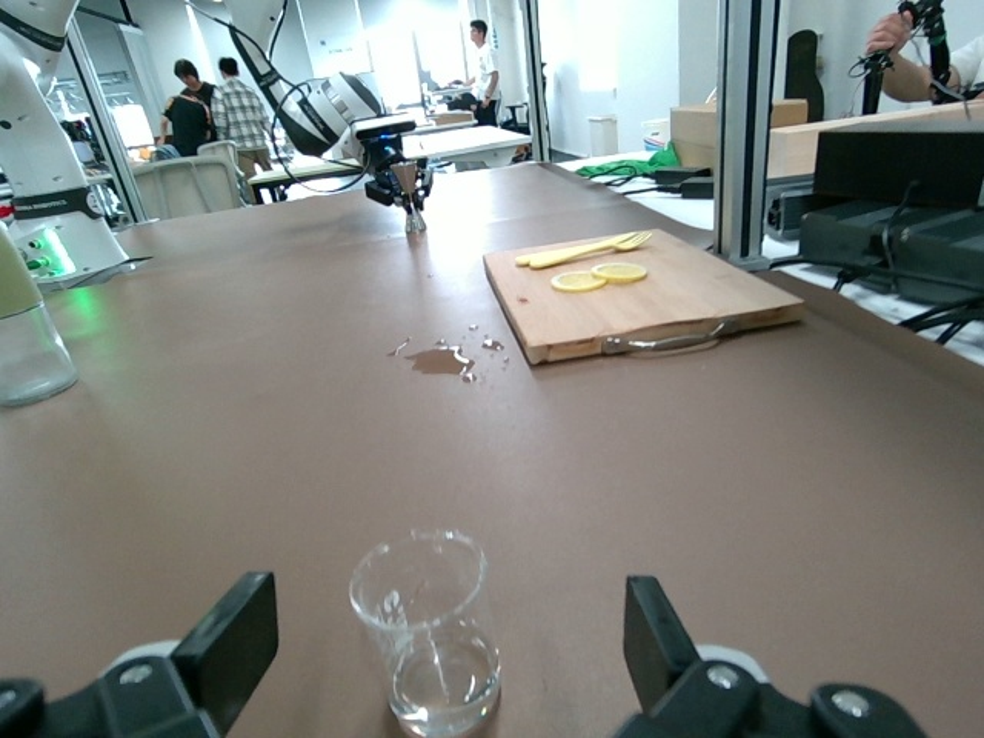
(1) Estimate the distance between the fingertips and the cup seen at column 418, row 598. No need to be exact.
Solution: 12 centimeters
